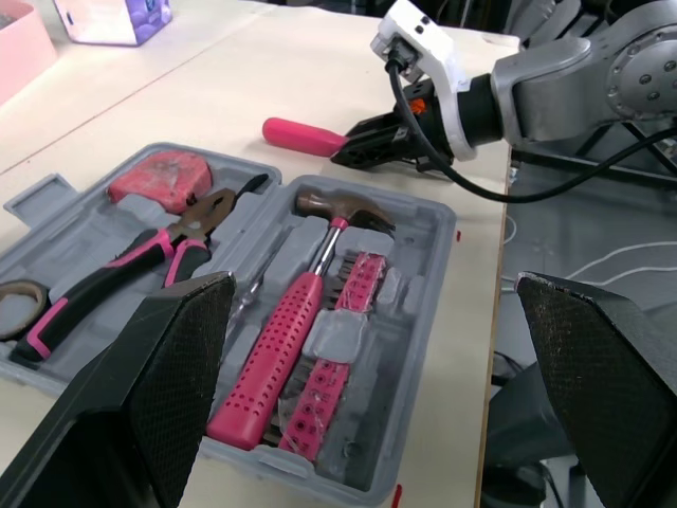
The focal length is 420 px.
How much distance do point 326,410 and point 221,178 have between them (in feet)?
0.662

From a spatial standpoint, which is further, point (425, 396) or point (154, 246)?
point (154, 246)

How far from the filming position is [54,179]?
276 mm

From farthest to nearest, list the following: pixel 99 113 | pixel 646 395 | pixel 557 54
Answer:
1. pixel 99 113
2. pixel 557 54
3. pixel 646 395

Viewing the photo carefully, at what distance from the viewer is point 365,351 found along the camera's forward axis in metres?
0.215

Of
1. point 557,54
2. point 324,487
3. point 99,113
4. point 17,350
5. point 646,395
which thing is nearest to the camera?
point 646,395

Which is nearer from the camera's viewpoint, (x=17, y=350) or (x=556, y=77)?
(x=17, y=350)

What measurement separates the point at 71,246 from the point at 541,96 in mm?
315

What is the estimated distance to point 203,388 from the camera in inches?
3.20

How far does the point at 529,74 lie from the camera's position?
0.268 metres

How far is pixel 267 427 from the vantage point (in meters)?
0.184

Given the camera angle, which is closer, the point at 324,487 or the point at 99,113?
the point at 324,487

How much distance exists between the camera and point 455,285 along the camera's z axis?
10.48 inches

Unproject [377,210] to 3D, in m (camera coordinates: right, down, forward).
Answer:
(0.026, -0.029, 0.291)

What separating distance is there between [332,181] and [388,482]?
8.02 inches

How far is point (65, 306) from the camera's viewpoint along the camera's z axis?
0.218 m

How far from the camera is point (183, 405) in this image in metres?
0.071

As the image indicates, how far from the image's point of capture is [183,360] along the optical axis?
7.1cm

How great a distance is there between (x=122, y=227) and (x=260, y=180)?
0.100m

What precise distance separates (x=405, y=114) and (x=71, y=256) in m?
0.233

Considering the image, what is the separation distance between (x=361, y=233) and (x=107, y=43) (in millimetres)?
478

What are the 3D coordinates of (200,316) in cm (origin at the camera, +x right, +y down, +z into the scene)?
(-2.6, 1.2, 7.9)

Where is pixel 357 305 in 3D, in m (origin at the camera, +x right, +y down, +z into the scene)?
(0.010, 0.029, 0.230)
